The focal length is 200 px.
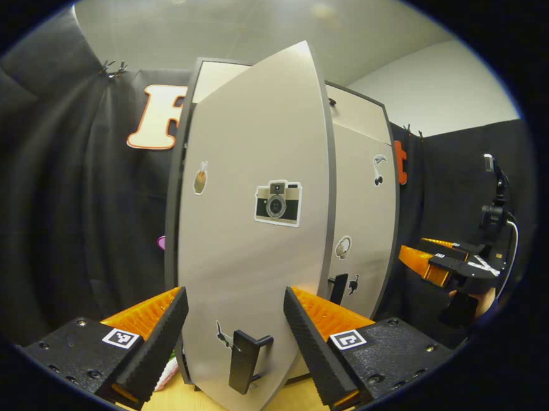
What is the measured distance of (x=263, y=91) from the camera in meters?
0.19

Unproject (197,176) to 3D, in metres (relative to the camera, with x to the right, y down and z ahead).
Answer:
(-0.111, -0.048, 0.274)

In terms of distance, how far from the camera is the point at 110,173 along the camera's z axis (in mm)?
512

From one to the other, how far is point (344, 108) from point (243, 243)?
446mm

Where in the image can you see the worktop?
[189,406]

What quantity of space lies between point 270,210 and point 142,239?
63.0 centimetres

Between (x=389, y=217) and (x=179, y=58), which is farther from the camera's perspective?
(x=179, y=58)

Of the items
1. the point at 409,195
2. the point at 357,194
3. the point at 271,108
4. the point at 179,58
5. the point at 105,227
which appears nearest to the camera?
the point at 271,108

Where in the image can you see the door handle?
(245, 358)

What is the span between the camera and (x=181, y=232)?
301 mm

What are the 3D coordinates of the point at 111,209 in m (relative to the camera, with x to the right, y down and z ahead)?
(-0.558, 0.020, 0.527)

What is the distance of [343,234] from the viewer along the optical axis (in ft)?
1.29

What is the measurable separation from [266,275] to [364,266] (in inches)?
13.52

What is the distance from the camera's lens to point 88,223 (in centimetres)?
45.5

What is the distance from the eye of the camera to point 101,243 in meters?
0.50

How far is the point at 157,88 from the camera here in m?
0.54

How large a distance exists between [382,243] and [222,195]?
413 millimetres

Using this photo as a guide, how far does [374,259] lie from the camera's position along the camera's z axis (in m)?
0.43
